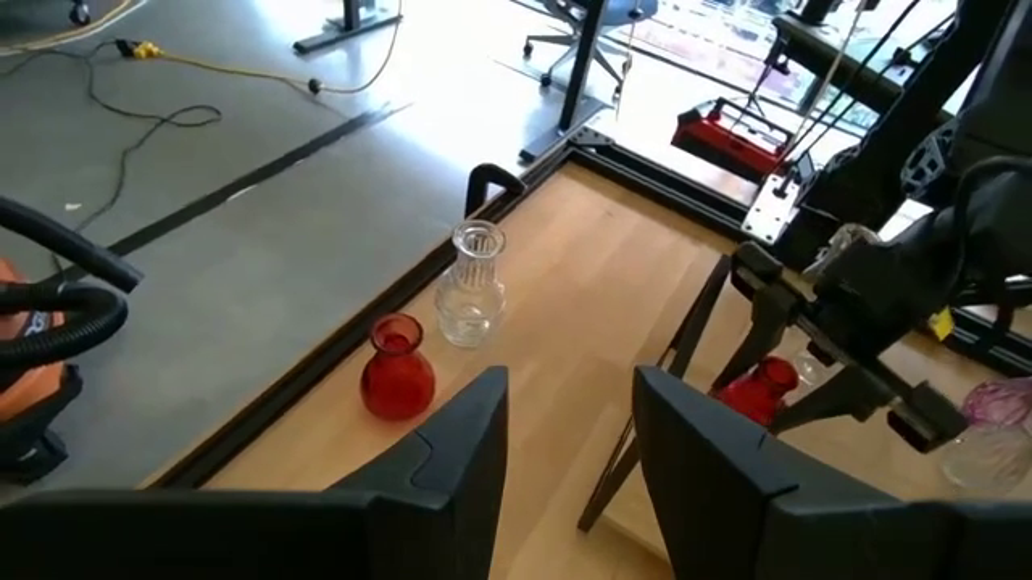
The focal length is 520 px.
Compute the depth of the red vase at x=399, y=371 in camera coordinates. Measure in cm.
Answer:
Approx. 45.3 cm.
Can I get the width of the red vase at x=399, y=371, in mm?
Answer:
Approx. 58 mm.
